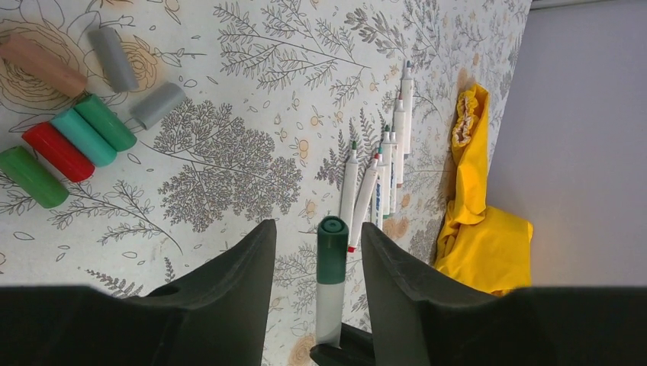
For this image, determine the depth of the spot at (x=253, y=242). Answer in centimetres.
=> 11.2 centimetres
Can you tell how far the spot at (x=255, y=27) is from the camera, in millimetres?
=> 227 millimetres
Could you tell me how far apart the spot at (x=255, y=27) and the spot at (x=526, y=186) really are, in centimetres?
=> 66.8 centimetres
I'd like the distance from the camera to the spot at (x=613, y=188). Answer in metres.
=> 0.592 metres
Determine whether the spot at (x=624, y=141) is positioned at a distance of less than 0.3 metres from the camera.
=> no
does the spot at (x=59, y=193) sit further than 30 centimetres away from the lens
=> no
